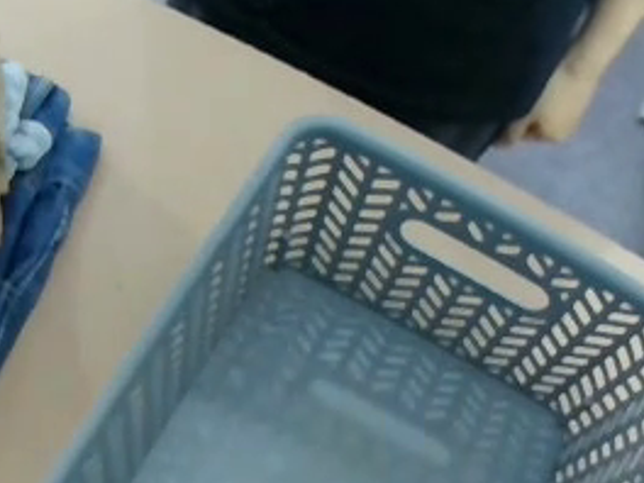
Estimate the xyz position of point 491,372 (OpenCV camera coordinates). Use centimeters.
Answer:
(9.9, 7.5, 50.4)

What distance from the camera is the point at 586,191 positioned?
5.246ft

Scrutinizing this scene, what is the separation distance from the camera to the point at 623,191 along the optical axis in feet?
5.320

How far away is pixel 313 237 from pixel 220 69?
0.169 metres

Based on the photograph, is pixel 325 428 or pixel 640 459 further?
pixel 325 428

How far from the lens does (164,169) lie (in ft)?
1.770

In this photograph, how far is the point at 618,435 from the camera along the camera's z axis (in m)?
0.425

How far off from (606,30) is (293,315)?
361 mm

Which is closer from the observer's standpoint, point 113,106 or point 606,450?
point 606,450

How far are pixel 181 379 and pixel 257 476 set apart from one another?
0.222 ft

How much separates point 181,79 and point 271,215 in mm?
178

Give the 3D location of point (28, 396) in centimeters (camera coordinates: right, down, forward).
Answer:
(-15.9, 8.1, 45.3)

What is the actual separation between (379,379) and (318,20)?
0.314 metres

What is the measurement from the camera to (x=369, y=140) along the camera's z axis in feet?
1.366

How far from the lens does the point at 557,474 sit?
47.8 cm

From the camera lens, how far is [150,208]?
1.720 ft

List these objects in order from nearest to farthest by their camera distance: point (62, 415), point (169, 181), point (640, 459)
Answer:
point (640, 459) < point (62, 415) < point (169, 181)

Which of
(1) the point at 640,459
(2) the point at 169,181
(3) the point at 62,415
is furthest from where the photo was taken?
(2) the point at 169,181

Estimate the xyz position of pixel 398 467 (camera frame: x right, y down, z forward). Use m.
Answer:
(0.042, 0.122, 0.467)

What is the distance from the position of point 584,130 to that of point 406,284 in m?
1.309

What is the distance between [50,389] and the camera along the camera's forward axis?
1.498ft

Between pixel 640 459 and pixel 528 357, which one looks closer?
pixel 640 459

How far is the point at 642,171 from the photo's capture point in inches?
65.28
